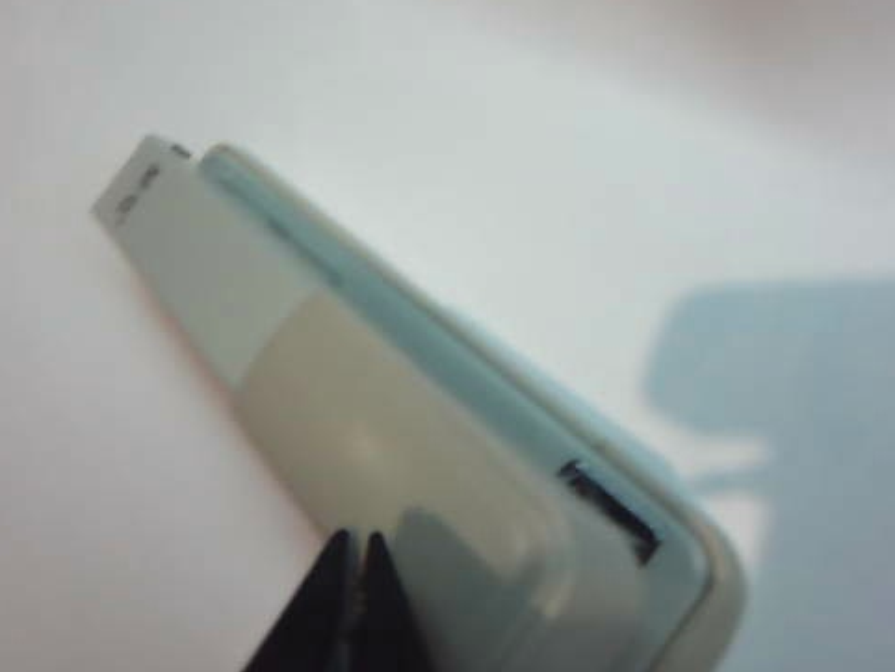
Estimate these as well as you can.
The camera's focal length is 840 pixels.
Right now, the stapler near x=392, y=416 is 3 centimeters from the gripper tips.
